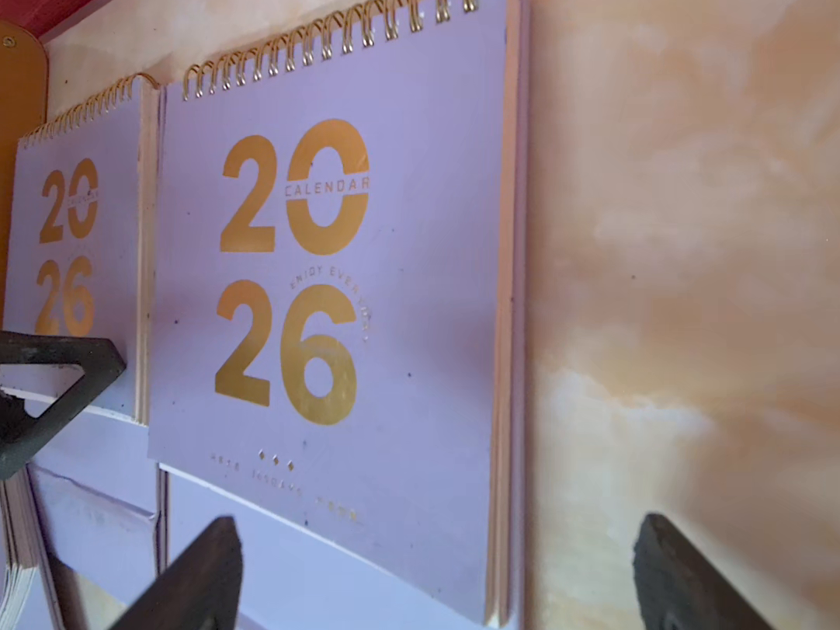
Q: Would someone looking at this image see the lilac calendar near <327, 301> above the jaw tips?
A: Yes.
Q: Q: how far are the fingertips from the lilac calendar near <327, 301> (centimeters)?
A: About 7.5 centimeters from the lilac calendar near <327, 301>.
